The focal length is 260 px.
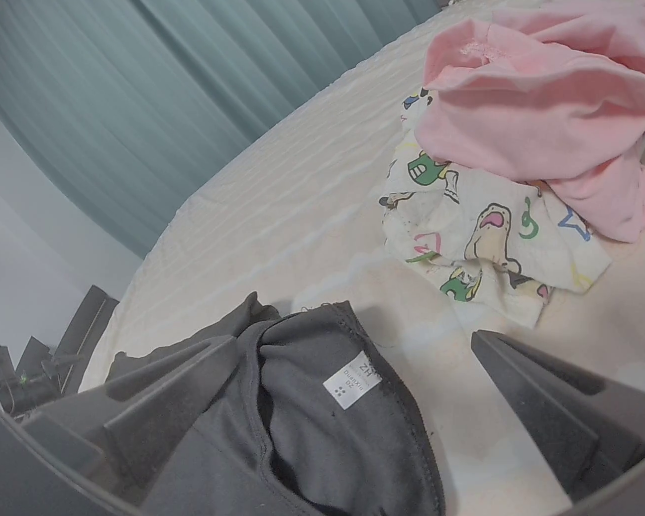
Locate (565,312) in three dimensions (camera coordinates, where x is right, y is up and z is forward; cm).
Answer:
(11.8, -3.3, 9.7)

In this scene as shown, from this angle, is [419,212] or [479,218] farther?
[419,212]

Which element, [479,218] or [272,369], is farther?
[272,369]

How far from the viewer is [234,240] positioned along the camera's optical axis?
447mm

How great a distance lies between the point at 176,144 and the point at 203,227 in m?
1.161

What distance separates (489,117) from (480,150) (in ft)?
0.072

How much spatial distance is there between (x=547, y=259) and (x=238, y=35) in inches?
59.29

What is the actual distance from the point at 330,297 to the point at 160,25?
164.8cm

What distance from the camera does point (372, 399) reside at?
135 millimetres

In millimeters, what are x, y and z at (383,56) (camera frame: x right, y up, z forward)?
(187, 629, 643)

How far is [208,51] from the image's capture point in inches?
40.25

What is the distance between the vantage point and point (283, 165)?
53.1cm

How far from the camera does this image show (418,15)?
882mm

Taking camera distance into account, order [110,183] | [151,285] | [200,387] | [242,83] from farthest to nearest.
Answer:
[110,183]
[242,83]
[151,285]
[200,387]

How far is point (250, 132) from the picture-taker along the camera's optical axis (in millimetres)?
1369

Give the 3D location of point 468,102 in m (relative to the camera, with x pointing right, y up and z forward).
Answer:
(0.084, 0.087, 0.116)

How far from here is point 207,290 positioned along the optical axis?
1.292 ft

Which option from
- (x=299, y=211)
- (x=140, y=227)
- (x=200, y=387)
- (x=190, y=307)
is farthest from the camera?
(x=140, y=227)

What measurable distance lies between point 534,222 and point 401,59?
63.2 cm

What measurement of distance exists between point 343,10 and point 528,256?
4.624 ft

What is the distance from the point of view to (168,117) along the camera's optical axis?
1290mm

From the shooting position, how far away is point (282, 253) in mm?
308

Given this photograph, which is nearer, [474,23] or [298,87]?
[474,23]
